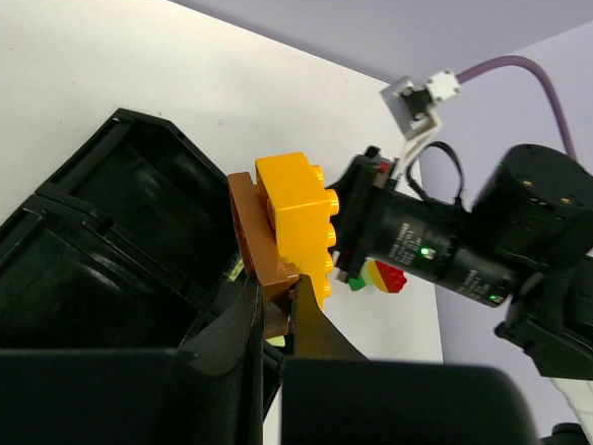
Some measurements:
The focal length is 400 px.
How far from the camera would you say the surface at [219, 322] is (centimeters)?

about 9.6 centimetres

What's the range from the camera to the surface at [294, 36] (centimeters)?

about 62.8 centimetres

Depth of the surface at [232, 119] from the viewer (centimeters)?

about 53.8 centimetres

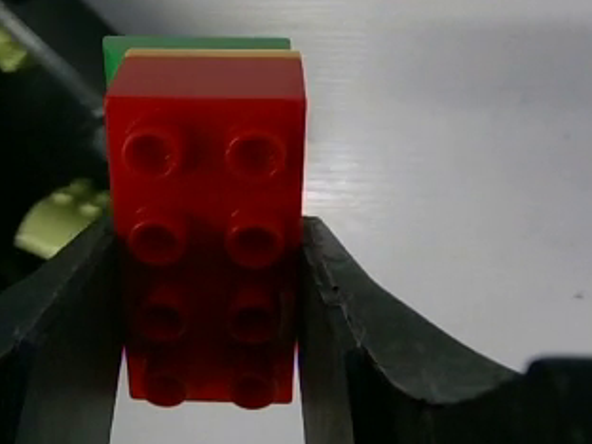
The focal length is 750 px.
How far from the camera would you say the surface at [350, 179] is (centimeters)?

about 34.2 centimetres

What's the range from the camera to the surface at [562, 249] (centimeters)?

about 32.5 centimetres

Depth of the surface at [6, 42] from the viewer (centimeters)?

about 34.4 centimetres

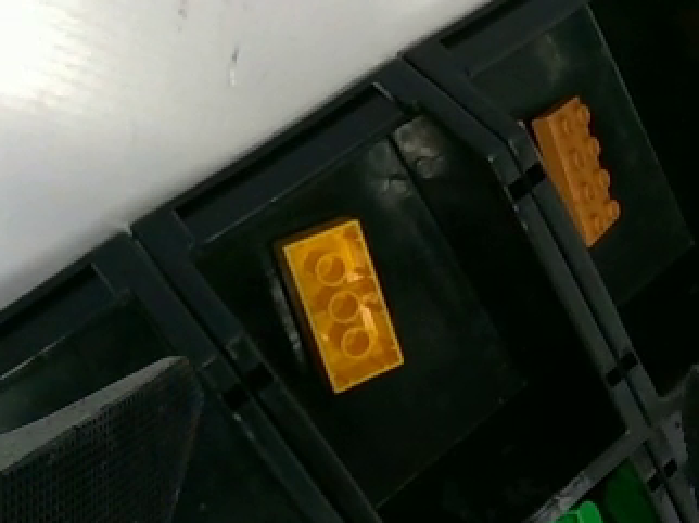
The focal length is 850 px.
How far from the camera would you say the surface at [439, 213] is (centimeters)?

about 36.7 centimetres

What's the range from the camera to the surface at [365, 328] (centimeters)?

about 34.6 centimetres

Depth of the surface at [7, 233] from the viewer (centimeters)?

about 32.0 centimetres

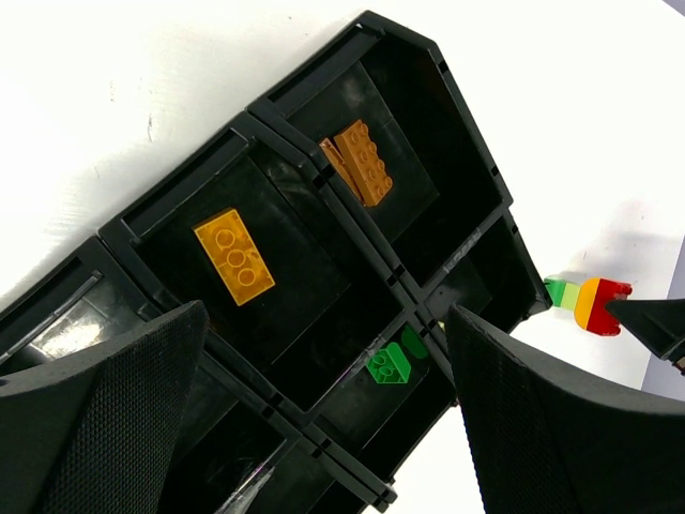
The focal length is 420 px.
How far from the camera would you say the surface at [344, 148] is (centimeters)?

about 32.2 centimetres

What's the range from the camera to the surface at [513, 431] (centimeters)?

about 9.2 centimetres

Depth of the surface at [290, 443] from the viewer (centimeters)?

about 28.1 centimetres

